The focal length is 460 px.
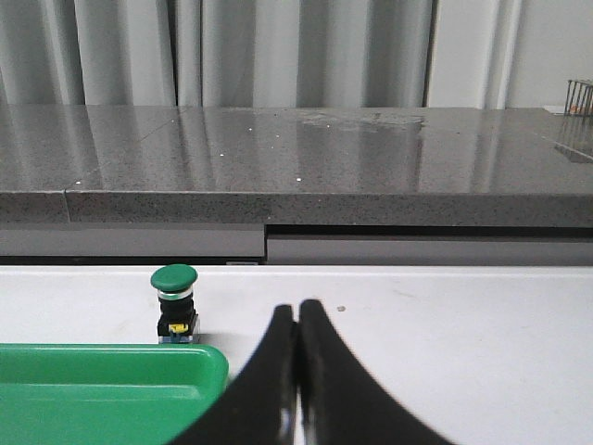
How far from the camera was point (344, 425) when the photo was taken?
0.065 metres

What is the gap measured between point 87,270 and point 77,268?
14 mm

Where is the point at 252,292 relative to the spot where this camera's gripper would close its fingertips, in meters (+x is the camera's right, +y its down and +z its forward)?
(-0.048, 0.058, 0.389)

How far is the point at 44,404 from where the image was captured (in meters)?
0.357

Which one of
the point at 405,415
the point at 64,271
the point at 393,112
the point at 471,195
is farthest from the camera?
the point at 393,112

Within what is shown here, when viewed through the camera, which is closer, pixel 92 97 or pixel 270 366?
pixel 270 366

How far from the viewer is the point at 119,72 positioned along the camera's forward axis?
3.608 ft

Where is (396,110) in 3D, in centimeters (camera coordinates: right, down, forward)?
(23.6, -23.2, 105.4)

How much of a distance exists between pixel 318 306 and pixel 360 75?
1.036 m

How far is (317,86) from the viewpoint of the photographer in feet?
3.677

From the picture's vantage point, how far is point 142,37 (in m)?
1.036

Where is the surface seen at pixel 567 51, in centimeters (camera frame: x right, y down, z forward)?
(61.8, -36.1, 103.7)

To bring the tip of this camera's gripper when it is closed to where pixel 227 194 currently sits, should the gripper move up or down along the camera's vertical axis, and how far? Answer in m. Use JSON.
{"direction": "up", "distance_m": 0.052}

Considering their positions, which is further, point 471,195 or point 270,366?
point 471,195

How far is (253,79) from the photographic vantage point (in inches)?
43.80

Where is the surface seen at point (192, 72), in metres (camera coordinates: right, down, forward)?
(-0.234, -0.321, 1.060)

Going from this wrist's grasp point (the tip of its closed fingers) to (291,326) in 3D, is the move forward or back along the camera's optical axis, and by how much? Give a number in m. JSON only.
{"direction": "back", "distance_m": 0.019}

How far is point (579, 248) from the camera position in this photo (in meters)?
0.554

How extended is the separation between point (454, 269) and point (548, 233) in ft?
0.395

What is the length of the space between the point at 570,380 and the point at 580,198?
0.224 metres

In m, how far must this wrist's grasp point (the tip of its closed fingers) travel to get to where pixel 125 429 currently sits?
0.283

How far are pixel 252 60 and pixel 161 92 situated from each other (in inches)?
8.93

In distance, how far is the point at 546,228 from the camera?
55.0 centimetres

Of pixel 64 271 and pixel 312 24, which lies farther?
pixel 312 24

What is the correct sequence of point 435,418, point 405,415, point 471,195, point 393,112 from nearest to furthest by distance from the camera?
point 405,415
point 435,418
point 471,195
point 393,112

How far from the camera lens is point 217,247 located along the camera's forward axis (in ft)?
1.828

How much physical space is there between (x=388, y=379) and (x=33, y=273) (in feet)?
1.398
